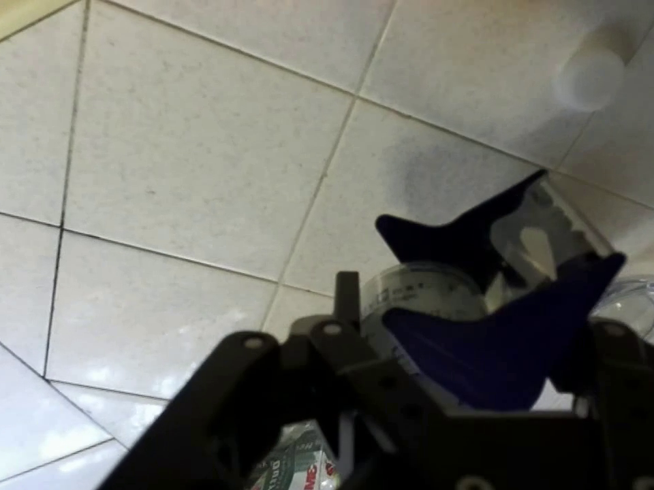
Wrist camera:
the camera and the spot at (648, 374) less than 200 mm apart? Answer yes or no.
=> Yes
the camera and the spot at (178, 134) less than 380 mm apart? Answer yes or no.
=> Yes
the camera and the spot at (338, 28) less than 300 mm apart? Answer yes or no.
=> Yes
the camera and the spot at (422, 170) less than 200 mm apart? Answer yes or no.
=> No
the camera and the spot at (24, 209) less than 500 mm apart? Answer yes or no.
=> Yes
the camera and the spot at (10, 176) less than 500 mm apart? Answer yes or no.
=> Yes
